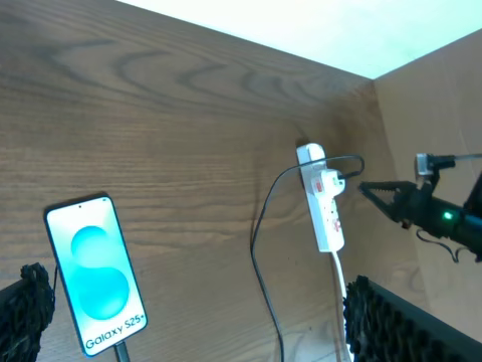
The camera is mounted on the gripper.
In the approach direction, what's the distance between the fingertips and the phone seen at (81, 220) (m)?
Close to 0.226 m.
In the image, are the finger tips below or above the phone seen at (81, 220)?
The finger tips appear below the phone seen at (81, 220) in the image.
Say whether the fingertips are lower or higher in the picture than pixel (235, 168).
The fingertips are lower in the picture.
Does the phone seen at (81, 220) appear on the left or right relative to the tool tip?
It's left for the phone seen at (81, 220).
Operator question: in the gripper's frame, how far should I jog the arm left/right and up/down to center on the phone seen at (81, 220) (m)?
The gripper should go 0.129 m to the left and 0.121 m down.
